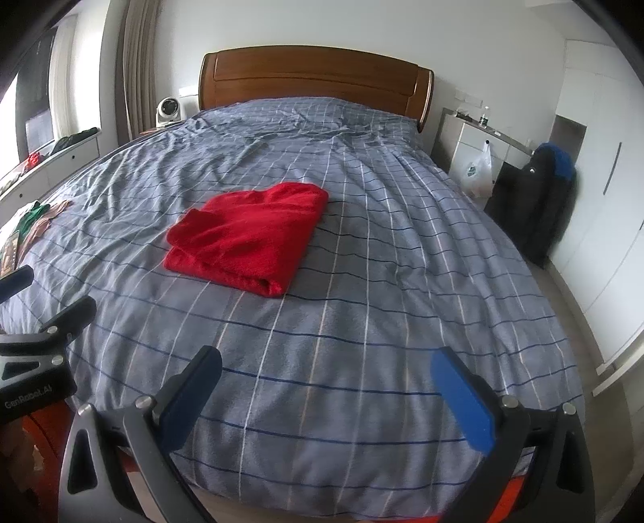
Q1. What's the camera's distance to point 312,251?
A) 35.7 cm B) 65.6 cm
A1. A) 35.7 cm

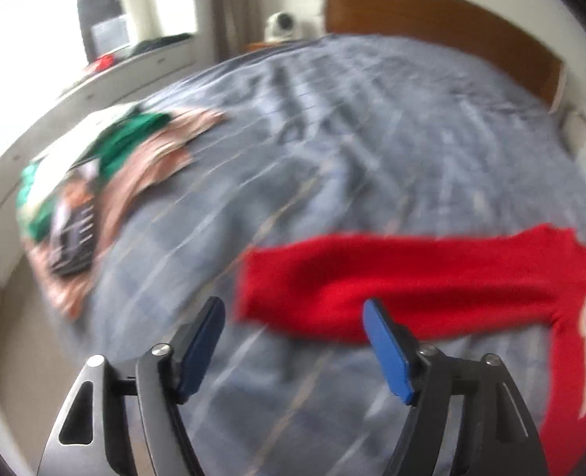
Q2. What's the camera's distance to point 251,382?
A) 3.0 cm B) 6.2 cm C) 26.8 cm D) 12.9 cm
A2. D) 12.9 cm

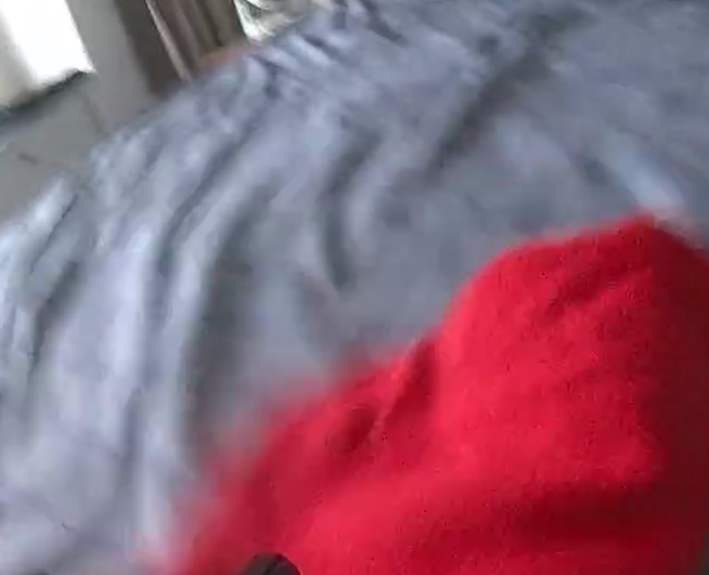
Q3. What's the camera's distance to point 316,485?
A) 23.6 cm B) 35.2 cm
A3. A) 23.6 cm

